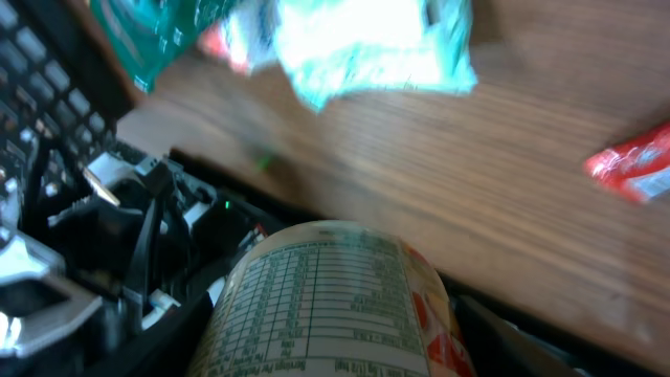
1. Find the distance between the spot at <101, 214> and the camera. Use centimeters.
Somewhere near 29.1cm.
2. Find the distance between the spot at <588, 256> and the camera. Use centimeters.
Somewhere near 22.6cm.
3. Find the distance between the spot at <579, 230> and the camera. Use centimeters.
Somewhere near 21.5cm.
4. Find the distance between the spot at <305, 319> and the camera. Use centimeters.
Somewhere near 6.6cm.
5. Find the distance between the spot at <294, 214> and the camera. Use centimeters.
Somewhere near 42.5cm.
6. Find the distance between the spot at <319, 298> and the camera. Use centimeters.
Somewhere near 7.0cm.
